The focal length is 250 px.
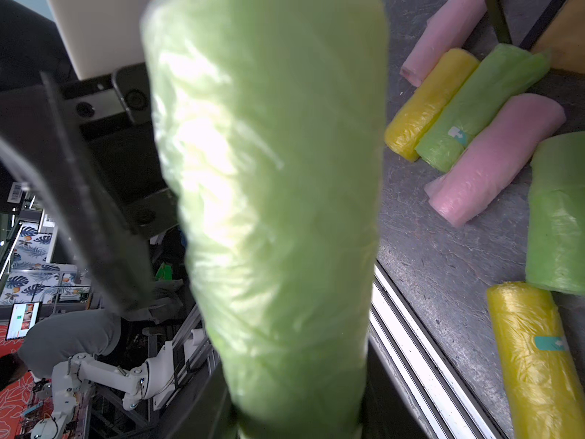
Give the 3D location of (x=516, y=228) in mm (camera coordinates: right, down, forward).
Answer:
(246, 9, 266)

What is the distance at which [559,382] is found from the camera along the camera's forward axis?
0.201 m

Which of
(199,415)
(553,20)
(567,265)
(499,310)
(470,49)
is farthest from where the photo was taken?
(470,49)

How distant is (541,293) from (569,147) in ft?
0.407

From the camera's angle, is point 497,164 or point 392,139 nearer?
point 497,164

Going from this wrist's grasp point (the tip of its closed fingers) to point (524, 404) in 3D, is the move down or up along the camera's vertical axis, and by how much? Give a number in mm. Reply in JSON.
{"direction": "down", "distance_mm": 101}

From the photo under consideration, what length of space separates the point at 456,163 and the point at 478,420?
263 mm

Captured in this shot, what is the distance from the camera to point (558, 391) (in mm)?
200

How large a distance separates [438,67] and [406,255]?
0.238 metres

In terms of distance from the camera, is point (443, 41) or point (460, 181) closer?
point (460, 181)

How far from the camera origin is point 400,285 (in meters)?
0.350

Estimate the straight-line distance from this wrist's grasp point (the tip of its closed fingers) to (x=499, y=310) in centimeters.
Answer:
24.5

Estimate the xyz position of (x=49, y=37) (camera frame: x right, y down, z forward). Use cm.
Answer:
(-13.4, -9.4, 13.5)

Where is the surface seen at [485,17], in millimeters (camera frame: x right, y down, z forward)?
(259, -253, 318)

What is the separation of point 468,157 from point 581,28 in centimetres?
16.0

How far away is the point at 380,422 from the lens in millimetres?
65

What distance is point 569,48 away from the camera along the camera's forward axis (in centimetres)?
25.0

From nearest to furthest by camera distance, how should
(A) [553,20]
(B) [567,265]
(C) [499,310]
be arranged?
(B) [567,265] < (C) [499,310] < (A) [553,20]

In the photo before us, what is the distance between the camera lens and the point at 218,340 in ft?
0.205

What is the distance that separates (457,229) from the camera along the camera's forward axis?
1.009ft

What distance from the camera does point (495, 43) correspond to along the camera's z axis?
1.002ft

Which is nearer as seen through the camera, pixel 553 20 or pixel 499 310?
pixel 499 310

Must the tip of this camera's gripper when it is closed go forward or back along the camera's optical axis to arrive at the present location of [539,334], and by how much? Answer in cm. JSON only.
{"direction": "forward", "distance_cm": 11.5}

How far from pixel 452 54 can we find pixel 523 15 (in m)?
0.089

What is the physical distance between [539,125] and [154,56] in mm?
335

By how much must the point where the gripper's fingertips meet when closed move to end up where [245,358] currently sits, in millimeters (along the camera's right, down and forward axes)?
(-14, -17, -36)

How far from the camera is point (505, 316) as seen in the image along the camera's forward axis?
0.231 m
